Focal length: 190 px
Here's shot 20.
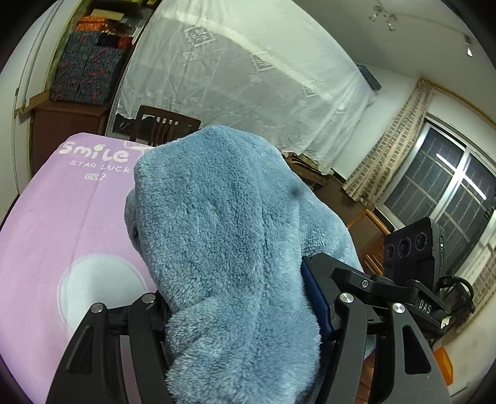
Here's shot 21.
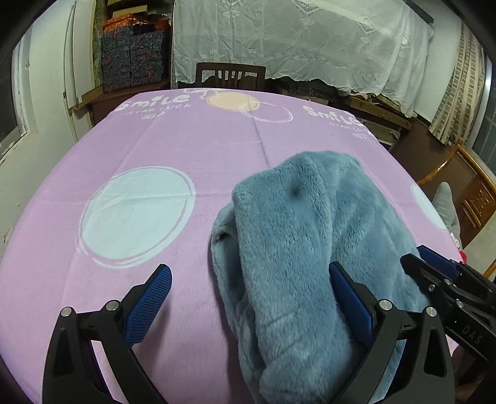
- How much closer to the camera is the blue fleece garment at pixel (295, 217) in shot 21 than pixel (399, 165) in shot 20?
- 1071 millimeters
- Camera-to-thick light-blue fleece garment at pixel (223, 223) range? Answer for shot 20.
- 87 millimeters
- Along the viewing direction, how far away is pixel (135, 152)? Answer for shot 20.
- 520 millimeters
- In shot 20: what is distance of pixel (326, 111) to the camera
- 1326 millimeters
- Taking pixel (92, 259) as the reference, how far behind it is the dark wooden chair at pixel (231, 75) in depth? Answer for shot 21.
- 639 millimeters
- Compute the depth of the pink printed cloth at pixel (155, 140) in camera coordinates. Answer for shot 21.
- 309 millimeters
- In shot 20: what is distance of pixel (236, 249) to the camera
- 83 millimeters
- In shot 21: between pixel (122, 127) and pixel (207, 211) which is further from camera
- Pixel (122, 127)
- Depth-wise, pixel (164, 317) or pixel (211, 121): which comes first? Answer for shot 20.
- Pixel (164, 317)
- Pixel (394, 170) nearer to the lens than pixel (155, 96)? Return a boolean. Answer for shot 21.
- True
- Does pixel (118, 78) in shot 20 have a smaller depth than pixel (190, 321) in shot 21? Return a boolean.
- False
